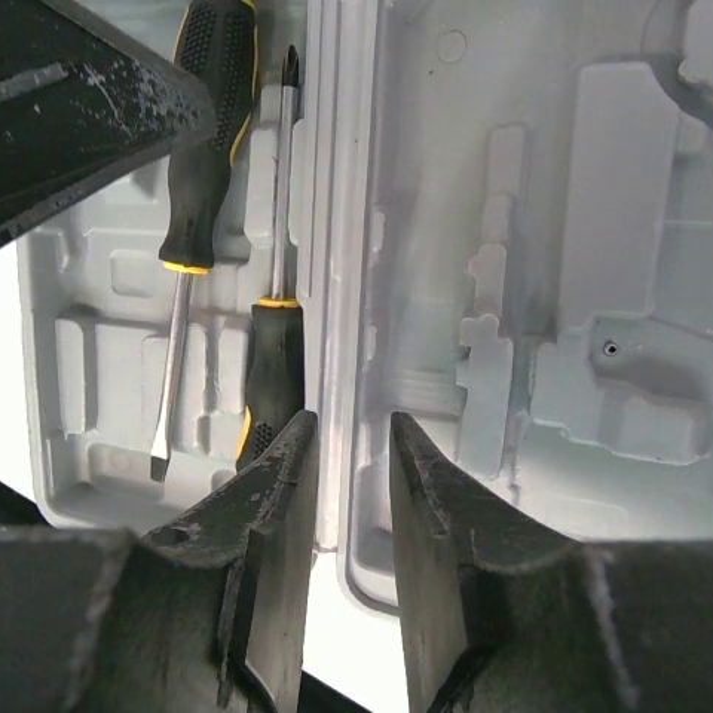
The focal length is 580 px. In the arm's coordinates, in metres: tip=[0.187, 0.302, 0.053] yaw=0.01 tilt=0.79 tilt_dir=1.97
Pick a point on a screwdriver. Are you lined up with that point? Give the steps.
Screwdriver: at (214, 51)
Going straight down, the gripper lands at: (394, 389)
Error right in the picture ≈ -0.050 m
Error up in the picture ≈ 0.101 m
Picture right, in the arm's axes = (cos(yaw), sin(yaw)) = (cos(0.01), sin(0.01)) = (1.000, 0.010)
Picture up, in the arm's axes = (-sin(yaw), cos(yaw)) = (-0.010, 1.000)
Move = error right × picture right + error up × picture up = -0.050 × (1.000, 0.010) + 0.101 × (-0.010, 1.000) = (-0.051, 0.101) m
Target = tip + move = (0.187, 0.302) + (-0.051, 0.101) = (0.136, 0.403) m
Distance to move = √((-0.051)² + 0.101²) = 0.113 m
Lined up (within 0.02 m)? 0.113 ≥ 0.02, so no
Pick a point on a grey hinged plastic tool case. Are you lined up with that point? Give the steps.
Grey hinged plastic tool case: at (560, 219)
Going straight down, the gripper lands at: (394, 389)
Error right in the picture ≈ 0.048 m
Error up in the picture ≈ 0.052 m
Picture right, in the arm's axes = (cos(yaw), sin(yaw)) = (cos(0.01), sin(0.01)) = (1.000, 0.010)
Picture up, in the arm's axes = (-sin(yaw), cos(yaw)) = (-0.010, 1.000)
Move = error right × picture right + error up × picture up = 0.048 × (1.000, 0.010) + 0.052 × (-0.010, 1.000) = (0.047, 0.052) m
Target = tip + move = (0.187, 0.302) + (0.047, 0.052) = (0.234, 0.354) m
Distance to move = √(0.047² + 0.052²) = 0.070 m
Lined up (within 0.02 m)? 0.070 ≥ 0.02, so no
